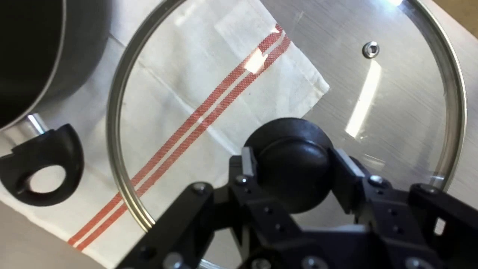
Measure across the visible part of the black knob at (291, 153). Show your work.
True size ≈ 5.6 cm
Edges: (280, 118), (310, 209)
Size in the image = sqrt((310 - 280)^2 + (209 - 118)^2) = 96 px
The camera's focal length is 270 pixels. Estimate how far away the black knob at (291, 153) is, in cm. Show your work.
Distance from the camera = focal length * true size / size in the image = 270 * 5.6 / 96 = 15.8 cm
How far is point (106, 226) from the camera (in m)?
0.38
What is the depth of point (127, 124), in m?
0.33
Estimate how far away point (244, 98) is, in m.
0.31
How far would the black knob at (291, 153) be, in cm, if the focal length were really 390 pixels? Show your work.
Distance from the camera = focal length * true size / size in the image = 390 * 5.6 / 96 = 22.8 cm
